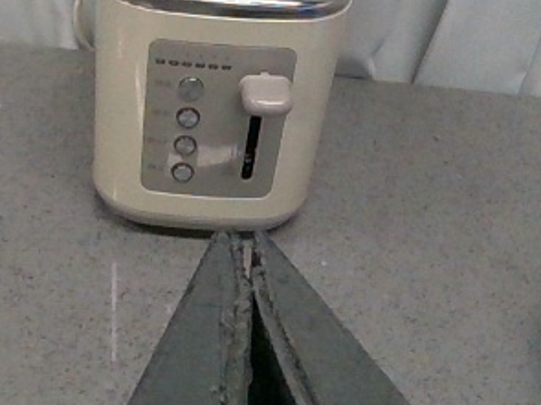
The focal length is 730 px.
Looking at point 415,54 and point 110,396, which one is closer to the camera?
point 110,396

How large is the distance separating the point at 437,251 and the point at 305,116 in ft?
0.508

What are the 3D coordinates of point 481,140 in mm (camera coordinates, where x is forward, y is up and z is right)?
(671, 56, 182)

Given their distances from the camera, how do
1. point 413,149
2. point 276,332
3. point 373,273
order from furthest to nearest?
point 413,149, point 373,273, point 276,332

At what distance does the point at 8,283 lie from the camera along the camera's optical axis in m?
0.447

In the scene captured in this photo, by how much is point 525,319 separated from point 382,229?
4.26 inches

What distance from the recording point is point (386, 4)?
65.5 centimetres

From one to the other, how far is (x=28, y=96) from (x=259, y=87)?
11.77 inches

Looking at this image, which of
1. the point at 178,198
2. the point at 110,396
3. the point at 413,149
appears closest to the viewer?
the point at 110,396

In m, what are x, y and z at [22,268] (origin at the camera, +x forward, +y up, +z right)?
(0.459, -0.043, -0.158)

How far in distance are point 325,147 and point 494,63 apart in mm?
202

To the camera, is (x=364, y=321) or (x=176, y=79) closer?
(x=176, y=79)

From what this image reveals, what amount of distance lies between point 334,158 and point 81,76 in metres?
0.246

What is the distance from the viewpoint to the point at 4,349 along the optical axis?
1.337 feet

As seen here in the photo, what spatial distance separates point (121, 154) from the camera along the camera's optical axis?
0.456m

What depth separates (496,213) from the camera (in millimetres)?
586

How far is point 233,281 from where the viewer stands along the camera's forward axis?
3.45 inches

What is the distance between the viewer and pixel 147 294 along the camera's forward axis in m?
0.460

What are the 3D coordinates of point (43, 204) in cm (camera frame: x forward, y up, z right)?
(50.9, -0.2, -16.2)

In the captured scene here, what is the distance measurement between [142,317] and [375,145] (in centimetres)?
28.2

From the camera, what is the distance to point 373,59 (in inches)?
27.63

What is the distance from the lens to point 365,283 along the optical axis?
0.503m

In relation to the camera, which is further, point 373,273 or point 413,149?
point 413,149
